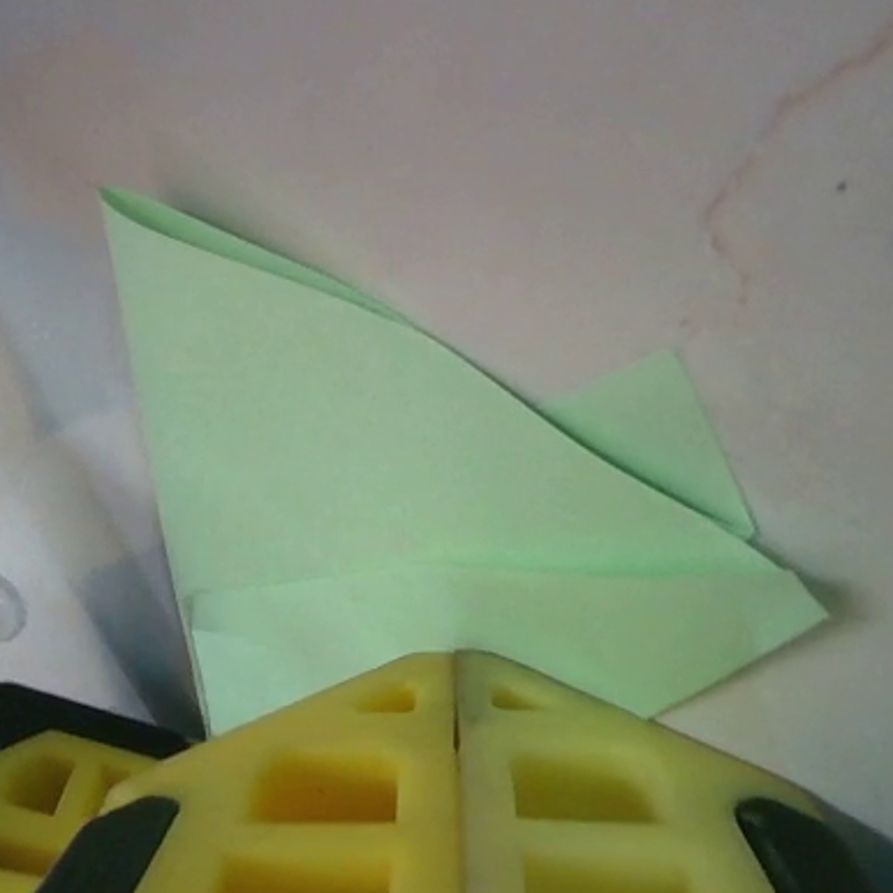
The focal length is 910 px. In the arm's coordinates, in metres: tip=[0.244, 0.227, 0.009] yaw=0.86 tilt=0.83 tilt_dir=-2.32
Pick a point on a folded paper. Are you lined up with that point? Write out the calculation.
Folded paper: pixel (406, 466)
Where the gripper would land if lowered straight down: (473, 688)
Error right in the picture ≈ -0.010 m
Error up in the picture ≈ 0.023 m
Picture right, in the arm's axes = (cos(yaw), sin(yaw)) = (cos(0.86), sin(0.86)) = (0.652, 0.758)
Picture up, in the arm's axes = (-sin(yaw), cos(yaw)) = (-0.758, 0.652)
Move = error right · picture right + error up · picture up = -0.010 · (0.652, 0.758) + 0.023 · (-0.758, 0.652) = (-0.024, 0.007) m
Goal = tip + move = (0.244, 0.227) + (-0.024, 0.007) = (0.220, 0.234) m
Length of the move = √((-0.024)² + 0.007²) = 0.025 m
Lined up (within 0.02 m)? 0.025 ≥ 0.02, so no
